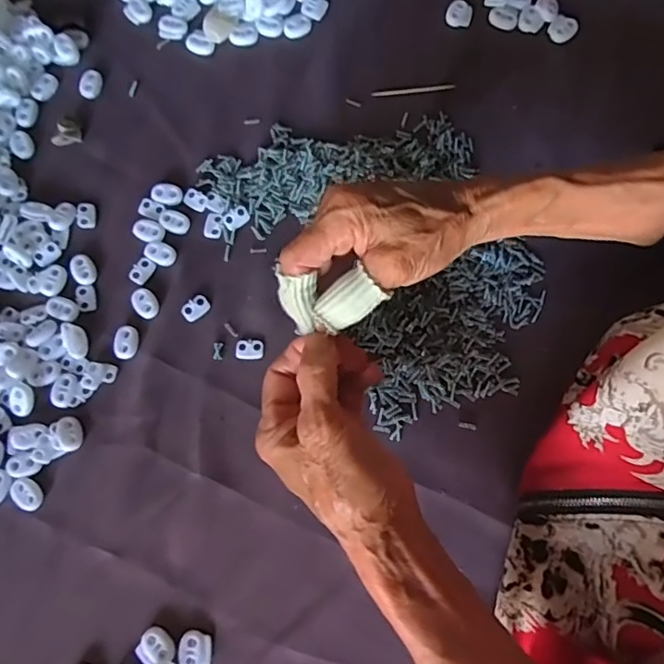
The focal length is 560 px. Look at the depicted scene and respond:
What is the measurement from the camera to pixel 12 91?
1.381 feet

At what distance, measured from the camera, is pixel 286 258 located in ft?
0.951

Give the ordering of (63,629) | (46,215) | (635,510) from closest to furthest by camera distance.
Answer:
(635,510) → (63,629) → (46,215)

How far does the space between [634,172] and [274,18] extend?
29.8 cm

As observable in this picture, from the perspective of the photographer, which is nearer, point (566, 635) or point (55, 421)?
point (566, 635)

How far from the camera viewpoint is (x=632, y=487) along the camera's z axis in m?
0.298

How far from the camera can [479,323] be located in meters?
0.383

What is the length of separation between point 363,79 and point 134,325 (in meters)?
0.254

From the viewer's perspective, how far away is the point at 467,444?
36.8cm

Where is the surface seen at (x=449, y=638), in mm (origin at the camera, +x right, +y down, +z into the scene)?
(56, 146, 268)

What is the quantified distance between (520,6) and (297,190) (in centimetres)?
23.6

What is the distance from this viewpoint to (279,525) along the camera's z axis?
35.7cm

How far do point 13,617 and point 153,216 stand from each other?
0.272 m

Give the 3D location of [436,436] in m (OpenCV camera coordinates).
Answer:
(0.069, 0.068, 0.369)

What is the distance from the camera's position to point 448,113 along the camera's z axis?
1.386 ft

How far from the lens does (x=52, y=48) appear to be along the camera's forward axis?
0.429 m

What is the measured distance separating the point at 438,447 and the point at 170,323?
0.200 m

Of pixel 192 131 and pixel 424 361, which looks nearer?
pixel 424 361

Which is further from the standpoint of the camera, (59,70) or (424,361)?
(59,70)

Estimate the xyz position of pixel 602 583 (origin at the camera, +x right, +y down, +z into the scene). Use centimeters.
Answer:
(14.4, 13.4, 29.9)

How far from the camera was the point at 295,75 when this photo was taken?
0.438m

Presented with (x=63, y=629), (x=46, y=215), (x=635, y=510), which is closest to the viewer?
(x=635, y=510)
